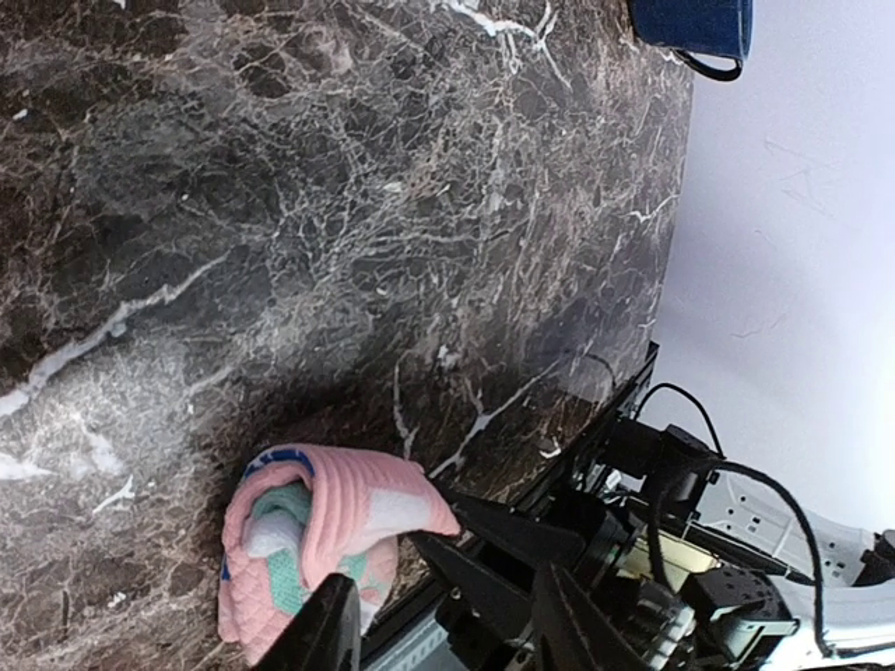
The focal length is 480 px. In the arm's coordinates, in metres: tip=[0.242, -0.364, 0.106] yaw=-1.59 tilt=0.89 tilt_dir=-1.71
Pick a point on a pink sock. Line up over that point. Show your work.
Pink sock: pixel (329, 538)
Spot straight below the gripper: (221, 418)
Offset right in the image ≈ 0.002 m
Offset up in the image ≈ -0.025 m
Image right, in the arm's axes = (cos(yaw), sin(yaw)) = (cos(-1.59), sin(-1.59)) = (-0.019, -1.000)
Image up, in the arm's axes = (-sin(yaw), cos(yaw)) = (1.000, -0.019)
Move = offset right * image right + offset up * image up = 0.002 * (-0.019, -1.000) + (-0.025) * (1.000, -0.019) = (-0.025, -0.002) m
New position = tip + move = (0.242, -0.364) + (-0.025, -0.002) = (0.217, -0.366) m
Length of the move = sqrt((-0.025)^2 + (-0.002)^2) = 0.025 m
Lined up already (within 0.02 m)? 0.025 >= 0.02, so no
